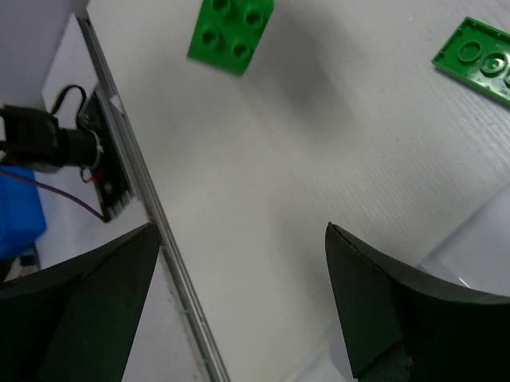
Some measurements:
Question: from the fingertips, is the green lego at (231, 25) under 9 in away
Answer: Yes

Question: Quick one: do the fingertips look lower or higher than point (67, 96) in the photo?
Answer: Lower

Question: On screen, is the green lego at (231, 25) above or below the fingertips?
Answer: Above

